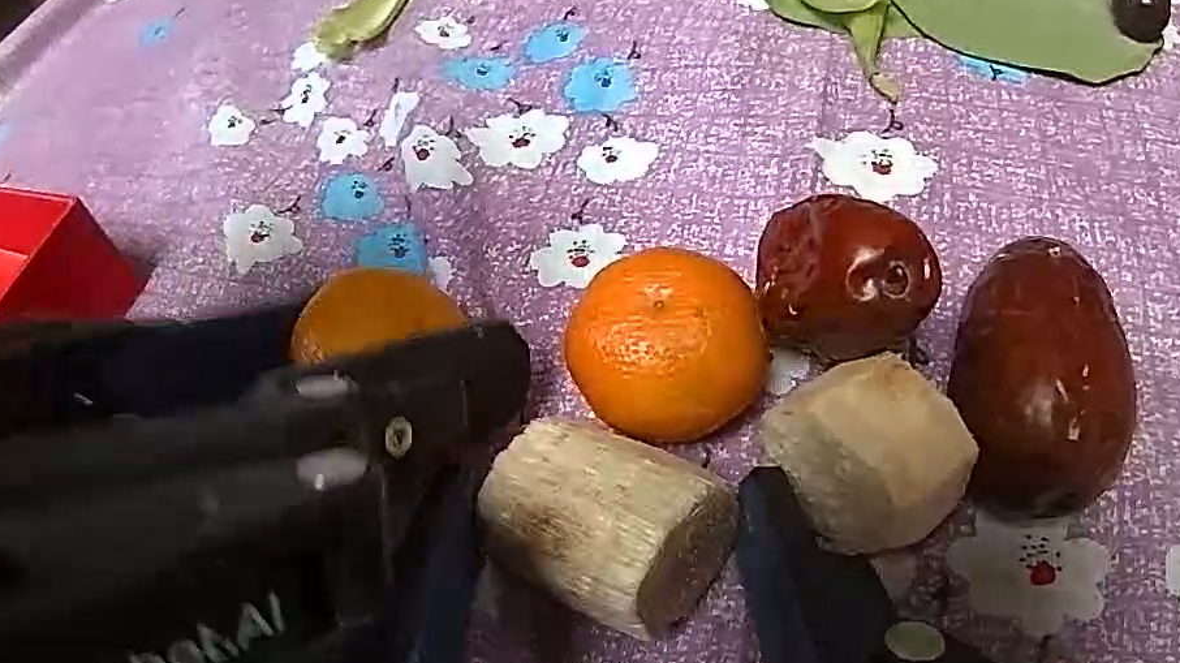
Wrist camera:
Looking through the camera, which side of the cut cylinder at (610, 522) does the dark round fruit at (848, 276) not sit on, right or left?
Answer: left
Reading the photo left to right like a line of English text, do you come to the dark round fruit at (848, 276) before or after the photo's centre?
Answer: after
